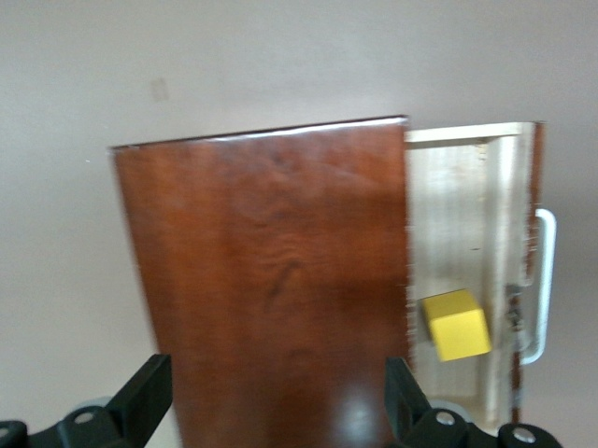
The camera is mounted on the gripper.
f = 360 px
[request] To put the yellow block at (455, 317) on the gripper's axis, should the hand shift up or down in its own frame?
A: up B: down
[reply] B
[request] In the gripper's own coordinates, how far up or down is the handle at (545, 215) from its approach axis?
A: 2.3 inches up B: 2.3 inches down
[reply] A
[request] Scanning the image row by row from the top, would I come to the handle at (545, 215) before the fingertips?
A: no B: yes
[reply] B
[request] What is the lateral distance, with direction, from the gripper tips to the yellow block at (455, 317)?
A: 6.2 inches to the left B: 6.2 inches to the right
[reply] B
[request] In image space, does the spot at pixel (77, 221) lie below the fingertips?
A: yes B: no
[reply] B
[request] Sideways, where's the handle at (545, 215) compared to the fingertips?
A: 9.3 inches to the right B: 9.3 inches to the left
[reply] A
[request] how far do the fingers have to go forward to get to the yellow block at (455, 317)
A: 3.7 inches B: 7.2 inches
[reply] B
